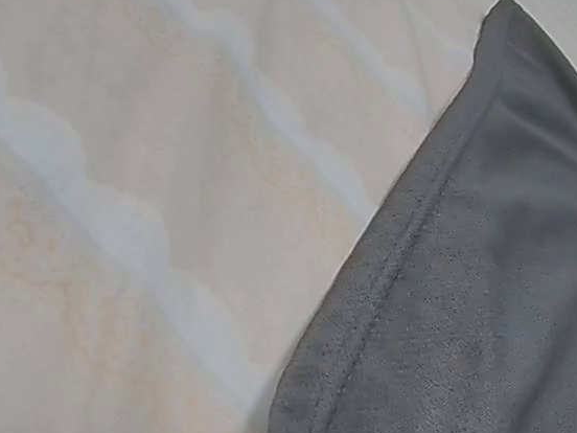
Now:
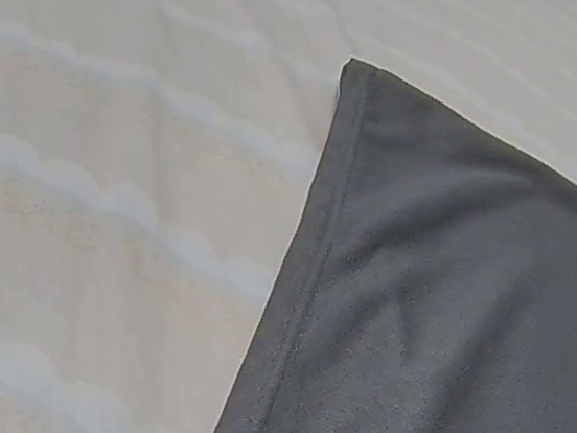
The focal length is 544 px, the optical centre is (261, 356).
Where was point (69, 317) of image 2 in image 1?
[121, 110]
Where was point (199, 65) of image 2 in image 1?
out of view
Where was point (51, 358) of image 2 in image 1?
[84, 144]
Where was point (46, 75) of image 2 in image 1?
out of view
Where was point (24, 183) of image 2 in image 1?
out of view
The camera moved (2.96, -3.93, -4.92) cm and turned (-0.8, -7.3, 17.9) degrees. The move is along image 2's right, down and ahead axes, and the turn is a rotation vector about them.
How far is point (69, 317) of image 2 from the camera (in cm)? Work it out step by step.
In image 1: (121, 110)
Lens distortion: too large to triangulate
Depth ≈ 18.2 cm
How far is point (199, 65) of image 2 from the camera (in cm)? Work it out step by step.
In image 1: out of view, so can't triangulate
Depth ≈ 26.5 cm
